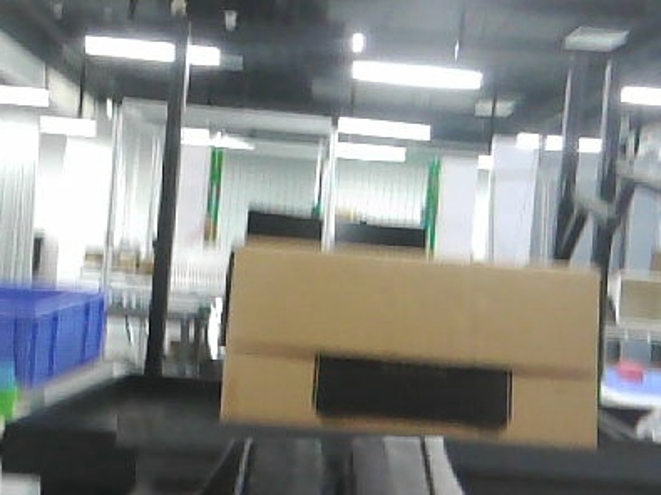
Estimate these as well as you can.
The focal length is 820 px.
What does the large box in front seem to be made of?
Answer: Brown cardboard
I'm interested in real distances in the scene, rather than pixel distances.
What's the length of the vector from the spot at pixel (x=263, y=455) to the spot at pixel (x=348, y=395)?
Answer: Approximately 90.5 centimetres.
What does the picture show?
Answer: A blurry indoor workspace with a brown box in front of the camera, a blue bin to the left, dark upright posts and bright ceiling lights.
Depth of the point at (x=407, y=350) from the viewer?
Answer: 99.8 centimetres.
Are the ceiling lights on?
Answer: Yes, the ceiling lights are on.
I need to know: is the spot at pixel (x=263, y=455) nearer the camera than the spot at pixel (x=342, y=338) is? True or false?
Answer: true
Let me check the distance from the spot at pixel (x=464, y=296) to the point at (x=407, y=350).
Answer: Around 9.5 centimetres.
